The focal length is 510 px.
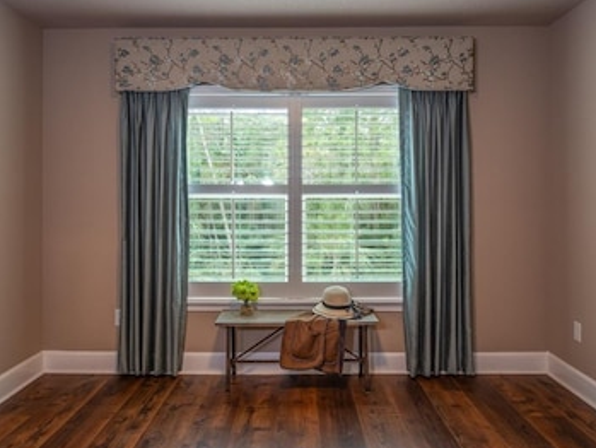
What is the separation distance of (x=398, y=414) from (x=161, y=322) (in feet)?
5.71

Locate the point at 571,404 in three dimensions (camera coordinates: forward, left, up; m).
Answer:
(3.15, -1.68, -1.11)

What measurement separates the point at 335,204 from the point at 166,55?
1624 mm

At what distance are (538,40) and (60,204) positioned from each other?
3.70 metres

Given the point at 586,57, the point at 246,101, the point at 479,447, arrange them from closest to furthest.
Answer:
the point at 479,447, the point at 586,57, the point at 246,101

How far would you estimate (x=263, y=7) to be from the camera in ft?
10.6

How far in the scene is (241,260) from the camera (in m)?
3.80

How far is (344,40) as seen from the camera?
11.6ft

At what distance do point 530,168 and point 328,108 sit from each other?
1.54m

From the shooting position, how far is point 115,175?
12.1ft

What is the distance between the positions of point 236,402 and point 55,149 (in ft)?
7.33

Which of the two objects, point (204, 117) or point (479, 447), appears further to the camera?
point (204, 117)

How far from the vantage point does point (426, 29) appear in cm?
361

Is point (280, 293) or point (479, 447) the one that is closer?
point (479, 447)

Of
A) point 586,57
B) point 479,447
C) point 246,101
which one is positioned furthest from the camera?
point 246,101

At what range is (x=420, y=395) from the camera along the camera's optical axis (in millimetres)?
3297

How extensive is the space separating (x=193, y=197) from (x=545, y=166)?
2.61 metres

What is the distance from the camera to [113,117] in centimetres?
369

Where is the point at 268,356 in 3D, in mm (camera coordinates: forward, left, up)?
(3704, 213, -958)

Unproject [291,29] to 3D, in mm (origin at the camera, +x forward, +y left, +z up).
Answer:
(3611, 51, 1402)

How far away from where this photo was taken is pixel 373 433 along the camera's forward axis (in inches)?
110

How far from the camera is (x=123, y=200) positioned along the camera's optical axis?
3646 millimetres
